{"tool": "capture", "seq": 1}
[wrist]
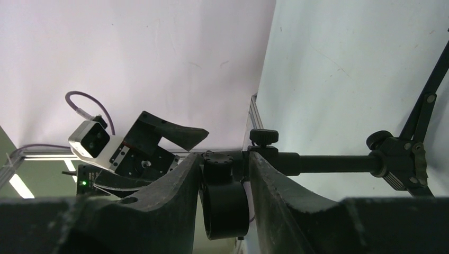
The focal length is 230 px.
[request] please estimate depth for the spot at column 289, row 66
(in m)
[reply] The camera's distance to the spot at column 289, row 66 comes out to 0.50 m.
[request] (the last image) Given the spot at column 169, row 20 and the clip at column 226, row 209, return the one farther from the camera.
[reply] When the spot at column 169, row 20 and the clip at column 226, row 209 are compared by camera distance, the farther is the spot at column 169, row 20.
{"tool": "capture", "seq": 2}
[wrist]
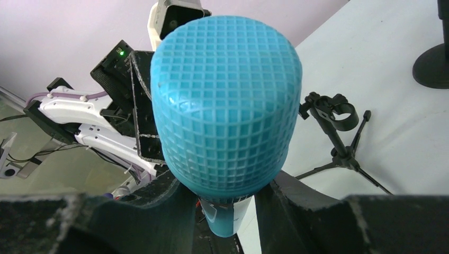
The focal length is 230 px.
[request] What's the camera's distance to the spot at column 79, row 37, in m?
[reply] The z-distance from the camera to the spot at column 79, row 37 is 0.63 m.
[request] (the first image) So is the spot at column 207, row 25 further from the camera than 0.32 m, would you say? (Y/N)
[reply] Y
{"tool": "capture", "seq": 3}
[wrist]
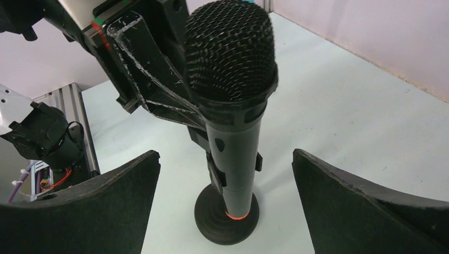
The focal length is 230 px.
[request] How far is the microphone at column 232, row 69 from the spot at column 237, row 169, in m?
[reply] The microphone at column 232, row 69 and the spot at column 237, row 169 are 0.09 m apart.
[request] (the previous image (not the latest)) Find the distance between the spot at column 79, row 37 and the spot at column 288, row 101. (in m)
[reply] The straight-line distance between the spot at column 79, row 37 and the spot at column 288, row 101 is 0.75 m.
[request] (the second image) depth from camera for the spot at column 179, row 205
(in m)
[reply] The spot at column 179, row 205 sits 0.08 m from the camera.
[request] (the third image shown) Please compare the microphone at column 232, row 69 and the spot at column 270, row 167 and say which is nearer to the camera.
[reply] Of the microphone at column 232, row 69 and the spot at column 270, row 167, the camera is closer to the microphone at column 232, row 69.
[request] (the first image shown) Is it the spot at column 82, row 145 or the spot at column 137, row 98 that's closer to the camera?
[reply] From the camera's viewpoint, the closer of the spot at column 82, row 145 and the spot at column 137, row 98 is the spot at column 82, row 145.
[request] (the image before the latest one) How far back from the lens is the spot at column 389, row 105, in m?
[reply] Along the camera's viewing axis, the spot at column 389, row 105 is 0.44 m out.
